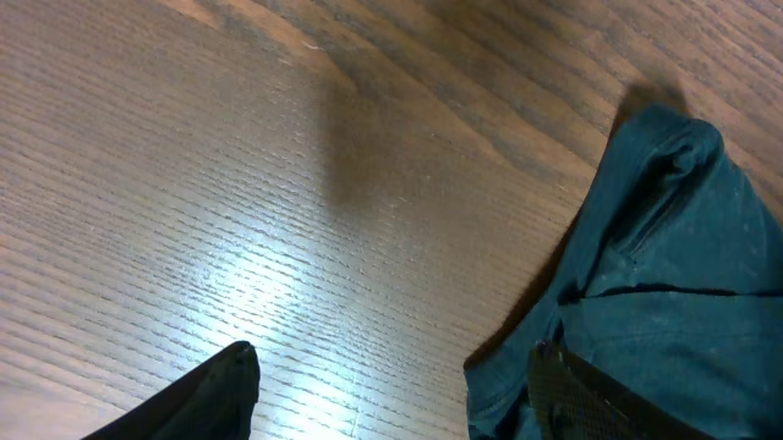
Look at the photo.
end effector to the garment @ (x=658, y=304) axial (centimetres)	9.6
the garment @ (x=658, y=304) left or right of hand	right
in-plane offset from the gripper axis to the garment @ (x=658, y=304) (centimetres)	right: 13.9 and down: 5.8
